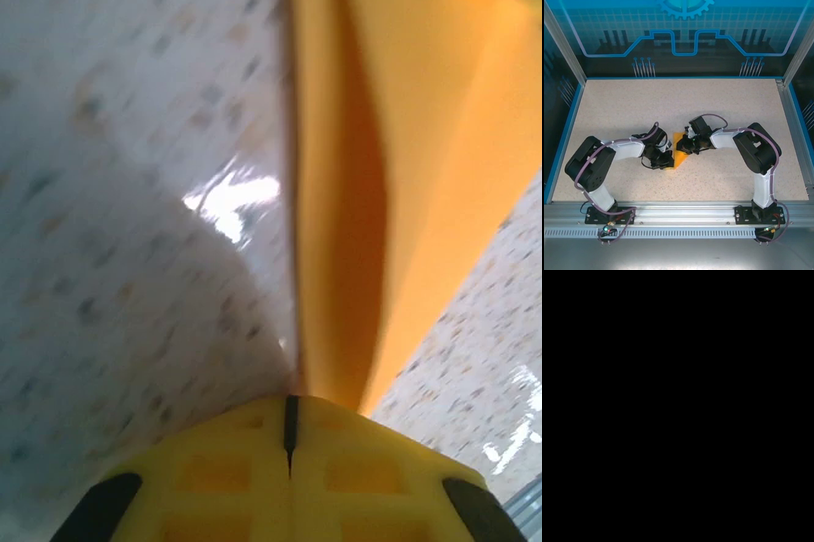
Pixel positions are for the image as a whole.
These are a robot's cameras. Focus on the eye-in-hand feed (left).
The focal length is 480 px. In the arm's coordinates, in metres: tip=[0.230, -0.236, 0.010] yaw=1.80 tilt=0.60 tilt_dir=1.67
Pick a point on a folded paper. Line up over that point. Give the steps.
Folded paper: pixel (345, 200)
Spot straight below the gripper: (283, 414)
Error right in the image ≈ 0.012 m
Error up in the image ≈ 0.046 m
Image right, in the arm's axes = (cos(yaw), sin(yaw)) = (cos(1.80), sin(1.80)) = (-0.227, 0.974)
Image up, in the arm's axes = (-sin(yaw), cos(yaw)) = (-0.974, -0.227)
Move = error right × image right + error up × image up = 0.012 × (-0.227, 0.974) + 0.046 × (-0.974, -0.227) = (-0.048, 0.001) m
Goal = tip + move = (0.230, -0.236) + (-0.048, 0.001) = (0.182, -0.235) m
Distance to move = √((-0.048)² + 0.001²) = 0.048 m
Lined up before the move (within 0.02 m)? 0.048 ≥ 0.02, so no
